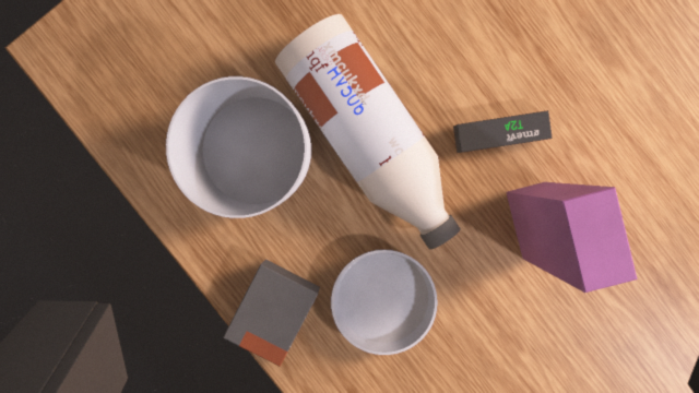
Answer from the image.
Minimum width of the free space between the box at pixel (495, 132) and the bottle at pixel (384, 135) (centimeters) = 2 cm
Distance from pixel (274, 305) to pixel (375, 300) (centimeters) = 9 cm
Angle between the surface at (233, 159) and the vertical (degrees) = 90°
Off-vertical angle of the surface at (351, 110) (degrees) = 80°
